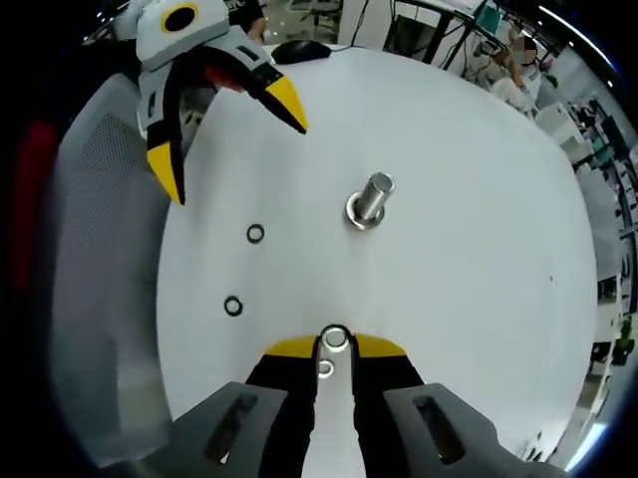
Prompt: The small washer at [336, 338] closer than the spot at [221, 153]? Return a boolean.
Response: true

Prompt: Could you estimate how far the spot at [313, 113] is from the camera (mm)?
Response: 236 mm

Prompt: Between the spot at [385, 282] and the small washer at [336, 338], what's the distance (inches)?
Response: 3 in

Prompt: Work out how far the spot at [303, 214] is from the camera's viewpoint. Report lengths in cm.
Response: 20 cm

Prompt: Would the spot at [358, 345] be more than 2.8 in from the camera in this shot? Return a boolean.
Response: true

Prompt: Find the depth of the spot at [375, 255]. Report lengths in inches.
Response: 8 in

